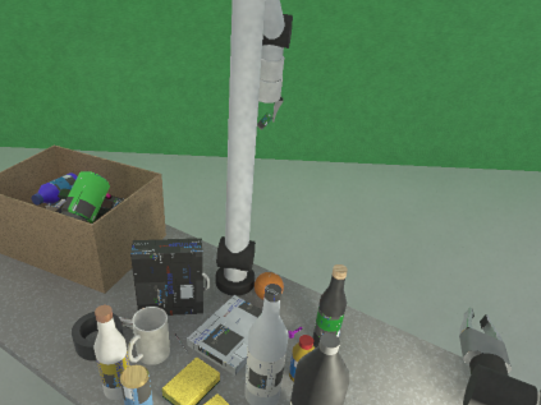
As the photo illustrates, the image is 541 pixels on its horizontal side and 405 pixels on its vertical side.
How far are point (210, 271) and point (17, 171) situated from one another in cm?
63.7

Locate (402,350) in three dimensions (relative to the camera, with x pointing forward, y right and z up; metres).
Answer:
(1.081, 0.314, -0.358)

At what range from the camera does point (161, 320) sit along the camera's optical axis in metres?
0.998

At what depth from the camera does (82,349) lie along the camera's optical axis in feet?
3.142

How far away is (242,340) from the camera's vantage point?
1030 mm

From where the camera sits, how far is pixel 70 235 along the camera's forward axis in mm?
1097

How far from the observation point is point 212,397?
0.891m

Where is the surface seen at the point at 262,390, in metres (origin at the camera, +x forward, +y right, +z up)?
(0.878, -0.016, -0.377)

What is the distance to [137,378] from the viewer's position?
0.794 m

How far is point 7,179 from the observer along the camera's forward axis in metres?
1.253

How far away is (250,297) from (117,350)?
1.433ft

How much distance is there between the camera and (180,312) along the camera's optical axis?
3.652 ft

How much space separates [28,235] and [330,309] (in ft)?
2.670
